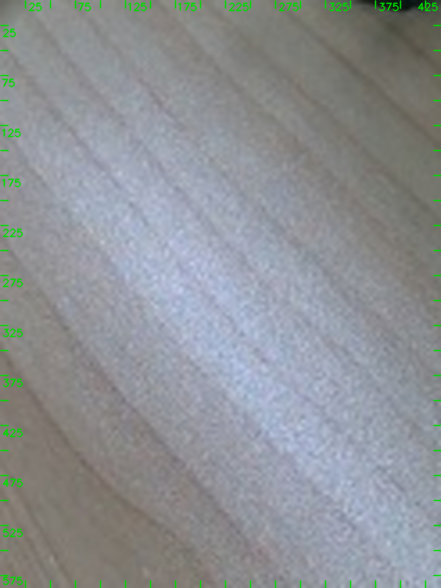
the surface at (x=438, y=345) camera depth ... 3.7 in
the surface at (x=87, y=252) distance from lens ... 4.7 in
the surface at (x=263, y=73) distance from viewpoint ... 4.4 in
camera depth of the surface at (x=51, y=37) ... 5.1 in
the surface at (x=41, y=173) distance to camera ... 5.0 in
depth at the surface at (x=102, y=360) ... 4.5 in
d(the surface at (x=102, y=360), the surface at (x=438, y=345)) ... 1.9 in
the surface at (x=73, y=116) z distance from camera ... 4.9 in
